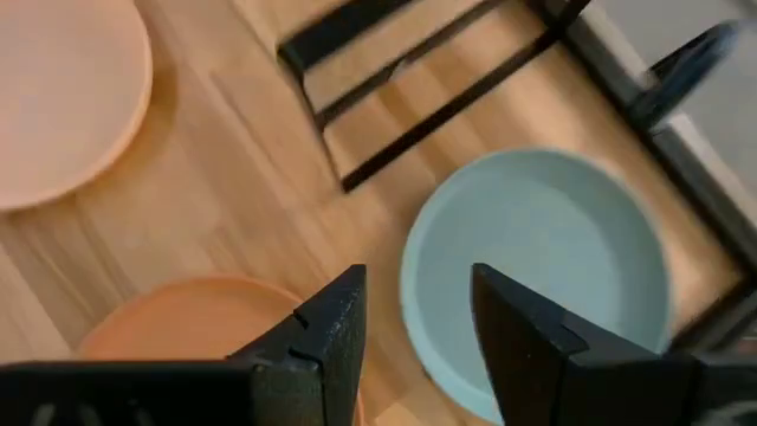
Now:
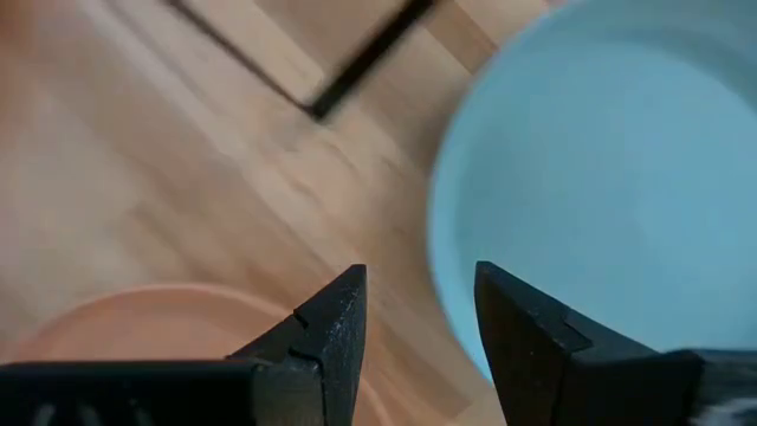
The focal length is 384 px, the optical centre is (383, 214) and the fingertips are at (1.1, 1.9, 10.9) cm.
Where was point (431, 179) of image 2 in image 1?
[408, 237]
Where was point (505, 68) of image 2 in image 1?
[460, 181]
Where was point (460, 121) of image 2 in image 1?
[432, 204]
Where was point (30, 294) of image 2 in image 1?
[135, 274]
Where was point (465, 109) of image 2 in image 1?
[436, 198]
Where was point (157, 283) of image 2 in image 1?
[221, 278]
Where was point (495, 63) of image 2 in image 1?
[454, 178]
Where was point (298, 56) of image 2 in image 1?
[340, 154]
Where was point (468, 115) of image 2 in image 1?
[434, 204]
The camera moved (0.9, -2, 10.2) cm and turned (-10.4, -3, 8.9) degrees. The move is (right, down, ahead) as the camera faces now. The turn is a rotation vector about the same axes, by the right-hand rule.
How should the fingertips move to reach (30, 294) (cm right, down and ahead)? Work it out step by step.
In image 1: (135, 274)
Lens distortion: small
Without the rotation = (135, 274) rotated by (10.4, 3, -8.9) degrees = (173, 237)
Parallax in x = 173 − 30 = 143 px
Pixels from centre = 173 − 383 = -210 px
Depth = (focal length × move right − pixels from centre × move ahead) ÷ parallax = (384 × 0.9 − (-210) × 10.2) ÷ 143 = (345.6 − (-2142)) ÷ 143 = 2487.6 ÷ 143 = 17.4 cm
Right of the camera ≈ -16.3 cm
Down from the camera ≈ 3.7 cm
Offset = (right, down, depth) − fingertips = (-16.3, 3.7, 17.4) − (1.1, 1.9, 10.9) = (-17.4, 1.8, 6.5) cm
Would closing now pinch that exact spot? no
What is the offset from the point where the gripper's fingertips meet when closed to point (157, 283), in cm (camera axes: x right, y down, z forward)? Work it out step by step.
In image 1: (221, 278)
Lens distortion: small
Without the rotation = (221, 278) rotated by (10.4, 3, -8.9) degrees = (253, 229)
Parallax in x = 253 − 157 = 96 px
Pixels from centre = 253 − 383 = -130 px
Depth = (focal length × move right − pixels from centre × move ahead) ÷ parallax = (384 × 0.9 − (-130) × 10.2) ÷ 96 = (345.6 − (-1326)) ÷ 96 = 1671.6 ÷ 96 = 17.4 cm
Right of the camera = (x − centre x) × depth ÷ focal length = (157 − 383) × 17.4 ÷ 384 = -10.2 cm
Down from the camera = (y − centre y) × depth ÷ focal length = (283 − 214) × 17.4 ÷ 384 = 3.1 cm
Offset = (right, down, depth) − fingertips = (-10.2, 3.1, 17.4) − (1.1, 1.9, 10.9) = (-11.3, 1.2, 6.5) cm
Would closing now pinch that exact spot? no
